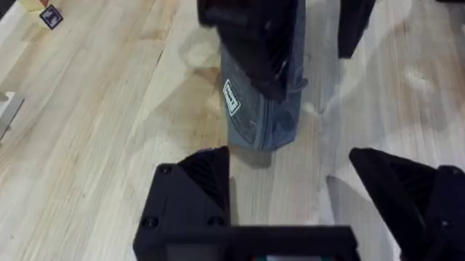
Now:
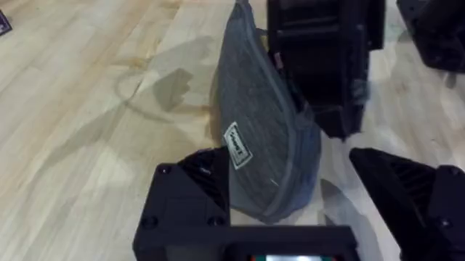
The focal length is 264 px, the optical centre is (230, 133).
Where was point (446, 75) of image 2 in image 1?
[459, 8]
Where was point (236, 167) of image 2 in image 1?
[230, 115]
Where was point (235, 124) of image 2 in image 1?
[228, 81]
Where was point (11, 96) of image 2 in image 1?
[72, 74]
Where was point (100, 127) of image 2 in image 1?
[135, 92]
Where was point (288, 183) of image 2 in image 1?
[262, 123]
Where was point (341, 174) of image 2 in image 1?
[325, 115]
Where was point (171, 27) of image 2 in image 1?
out of view
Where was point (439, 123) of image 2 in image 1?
[435, 61]
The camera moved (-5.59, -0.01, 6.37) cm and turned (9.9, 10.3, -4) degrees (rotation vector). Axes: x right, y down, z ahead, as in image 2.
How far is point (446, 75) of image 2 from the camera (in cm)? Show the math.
In image 1: (459, 8)
Lens distortion: small
Without the rotation = (459, 8) rotated by (-9.9, -10.3, 4) degrees = (382, 83)
Parallax in x = 382 - 446 = -64 px
Pixels from centre = 382 - 230 = 152 px
Depth = (focal length · move right - pixels from centre · move ahead) / parallax = (264 · (-5.59) - 152 · 6.37) / (-64) = (-1475.76 - 968.24) / (-64) = -2444 / (-64) = 38.2 cm
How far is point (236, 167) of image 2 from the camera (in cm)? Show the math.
In image 1: (230, 115)
Lens distortion: small
Without the rotation = (230, 115) rotated by (-9.9, -10.3, 4) degrees = (182, 159)
Parallax in x = 182 - 236 = -54 px
Pixels from centre = 182 - 230 = -48 px
Depth = (focal length · move right - pixels from centre · move ahead) / parallax = (264 · (-5.59) - (-48) · 6.37) / (-54) = (-1475.76 - (-305.76)) / (-54) = -1170 / (-54) = 21.7 cm
